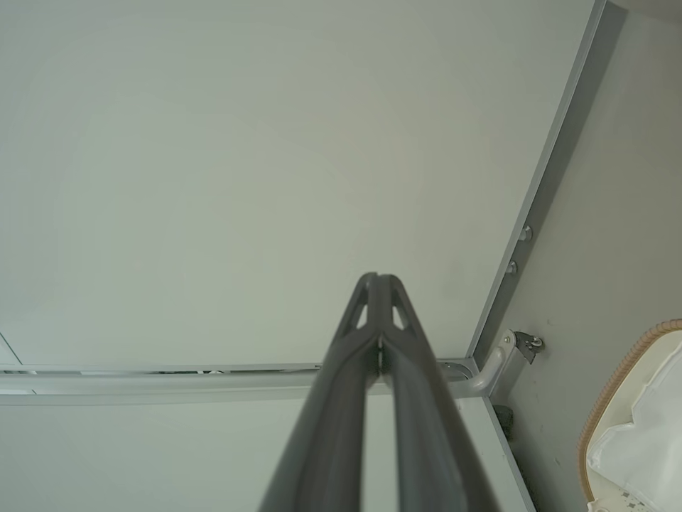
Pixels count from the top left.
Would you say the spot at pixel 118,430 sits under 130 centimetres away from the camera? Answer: yep
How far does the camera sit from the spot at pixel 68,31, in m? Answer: It's about 0.504 metres away.
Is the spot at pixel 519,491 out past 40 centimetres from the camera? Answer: yep
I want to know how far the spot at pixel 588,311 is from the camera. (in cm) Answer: Depth: 59.7 centimetres.
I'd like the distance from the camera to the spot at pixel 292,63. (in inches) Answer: I'd say 21.3 inches.
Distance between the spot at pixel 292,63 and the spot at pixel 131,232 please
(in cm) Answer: approx 43.4 centimetres
